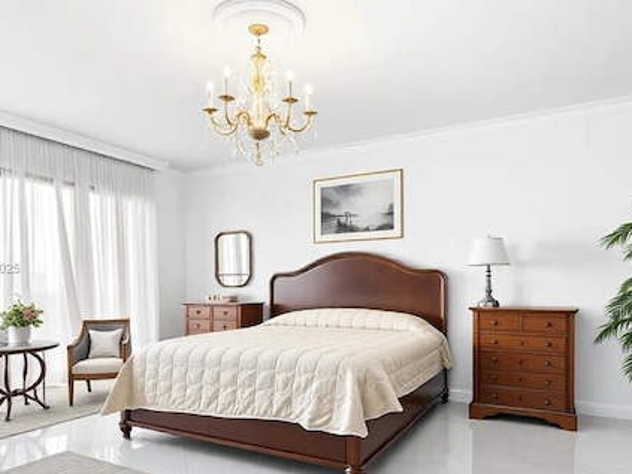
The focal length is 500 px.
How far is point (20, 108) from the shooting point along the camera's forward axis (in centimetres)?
435

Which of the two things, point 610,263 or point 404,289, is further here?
point 404,289

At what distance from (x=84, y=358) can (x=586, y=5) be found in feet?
15.7

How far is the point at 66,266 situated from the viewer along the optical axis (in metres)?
5.15

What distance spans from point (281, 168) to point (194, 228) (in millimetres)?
1546

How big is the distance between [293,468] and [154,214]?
4101 millimetres

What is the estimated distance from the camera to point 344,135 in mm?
5174

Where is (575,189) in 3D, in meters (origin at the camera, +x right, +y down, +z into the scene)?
(2.23, -0.40, 4.39)

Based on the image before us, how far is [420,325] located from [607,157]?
2084 mm

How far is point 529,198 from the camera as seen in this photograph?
180 inches

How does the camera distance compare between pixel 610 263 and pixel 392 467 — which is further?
pixel 610 263

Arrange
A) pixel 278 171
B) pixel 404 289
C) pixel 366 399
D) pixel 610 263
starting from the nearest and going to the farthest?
pixel 366 399 → pixel 610 263 → pixel 404 289 → pixel 278 171

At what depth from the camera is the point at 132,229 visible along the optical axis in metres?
5.98

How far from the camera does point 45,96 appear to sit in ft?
13.4

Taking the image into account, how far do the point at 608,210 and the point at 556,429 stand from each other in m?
1.85

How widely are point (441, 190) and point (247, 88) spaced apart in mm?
2261

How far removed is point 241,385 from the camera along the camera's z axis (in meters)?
3.06

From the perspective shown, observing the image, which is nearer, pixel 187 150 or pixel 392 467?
pixel 392 467

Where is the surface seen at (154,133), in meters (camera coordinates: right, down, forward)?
(-1.63, -1.03, 5.12)

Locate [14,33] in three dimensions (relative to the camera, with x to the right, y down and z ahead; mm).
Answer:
(-1799, -1204, 3046)

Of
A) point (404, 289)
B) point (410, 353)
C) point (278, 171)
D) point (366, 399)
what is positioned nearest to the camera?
point (366, 399)

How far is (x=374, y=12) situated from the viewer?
2.86 metres

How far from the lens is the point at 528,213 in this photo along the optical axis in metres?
4.57
